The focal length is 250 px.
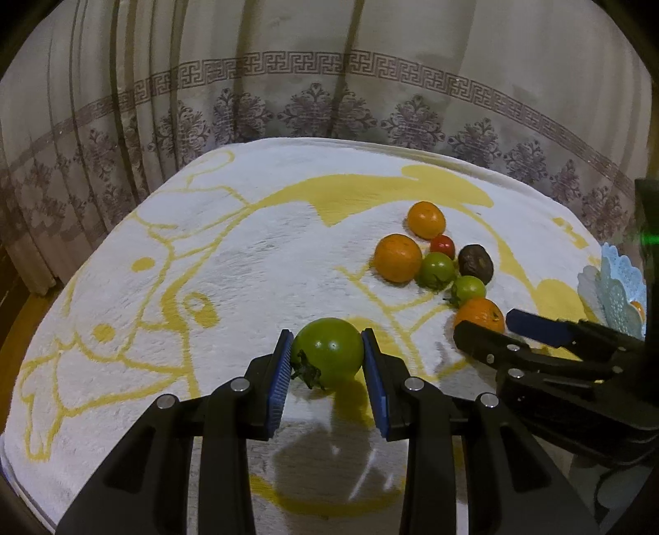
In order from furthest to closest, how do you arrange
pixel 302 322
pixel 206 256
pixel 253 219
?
pixel 253 219, pixel 206 256, pixel 302 322

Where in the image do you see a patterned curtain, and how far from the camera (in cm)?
(330, 82), 38.6 cm

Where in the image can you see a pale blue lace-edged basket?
(618, 292)

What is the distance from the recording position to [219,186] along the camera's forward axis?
10.85 inches

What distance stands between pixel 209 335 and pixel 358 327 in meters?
0.097

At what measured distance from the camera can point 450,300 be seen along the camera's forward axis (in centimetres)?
18.3

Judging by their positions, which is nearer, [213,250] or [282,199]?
[213,250]

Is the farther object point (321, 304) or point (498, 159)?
point (498, 159)

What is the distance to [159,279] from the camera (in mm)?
171

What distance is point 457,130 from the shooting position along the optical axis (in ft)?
1.354

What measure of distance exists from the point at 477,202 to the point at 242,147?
381 mm

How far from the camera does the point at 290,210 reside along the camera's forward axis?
0.797 ft

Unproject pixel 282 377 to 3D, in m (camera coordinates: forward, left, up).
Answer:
(0.090, 0.017, -0.040)

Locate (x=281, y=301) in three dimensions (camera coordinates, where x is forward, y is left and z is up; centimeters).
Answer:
(17.0, 3.1, -2.0)

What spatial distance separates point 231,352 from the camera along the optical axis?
14.0 centimetres

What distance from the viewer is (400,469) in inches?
3.95

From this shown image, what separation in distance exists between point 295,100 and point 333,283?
0.418 metres

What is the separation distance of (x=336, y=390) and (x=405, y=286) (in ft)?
0.330

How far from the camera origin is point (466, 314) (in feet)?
0.486

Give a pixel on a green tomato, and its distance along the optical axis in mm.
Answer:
(330, 350), 100 mm
